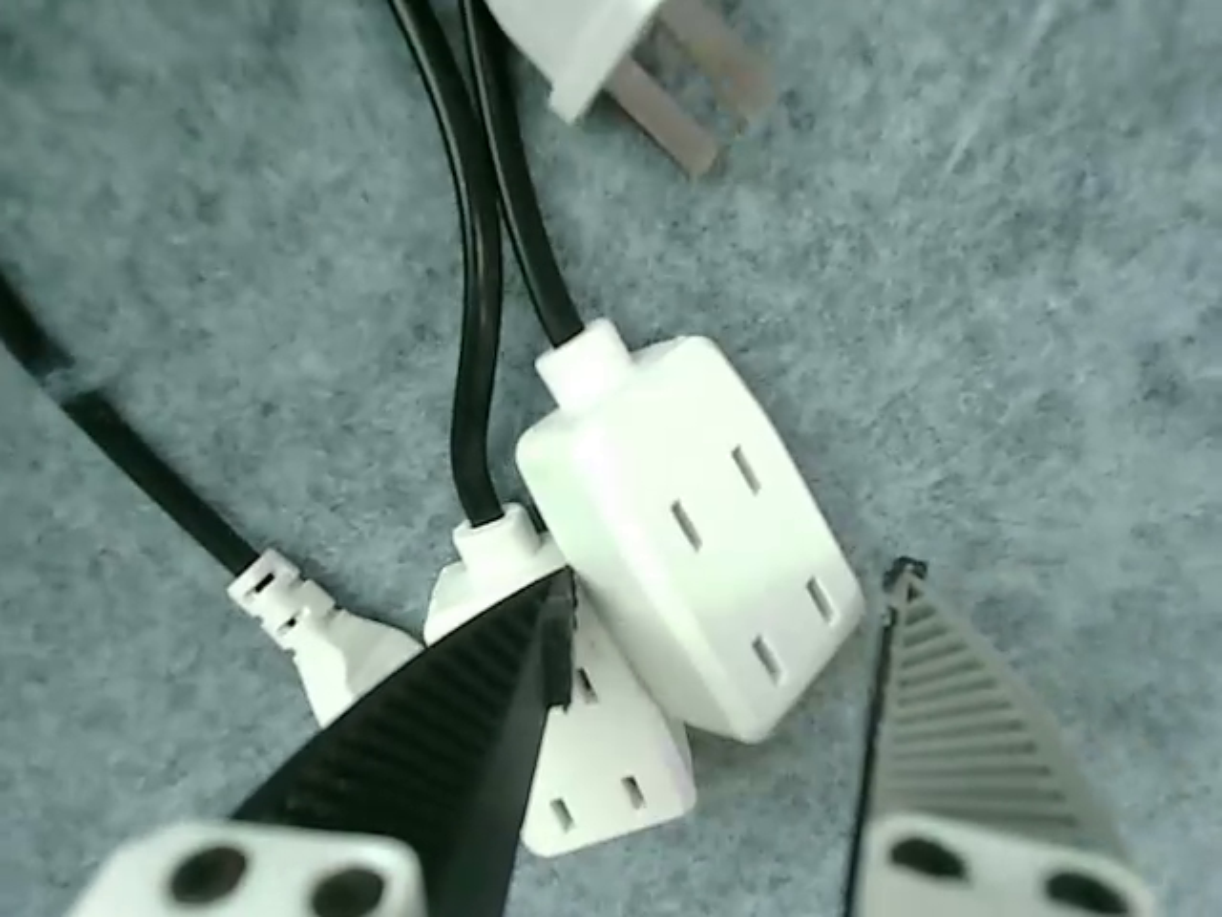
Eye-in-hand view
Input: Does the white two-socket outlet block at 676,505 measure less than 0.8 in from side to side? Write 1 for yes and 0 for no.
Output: 0
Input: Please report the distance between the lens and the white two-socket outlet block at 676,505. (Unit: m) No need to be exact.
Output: 0.10 m
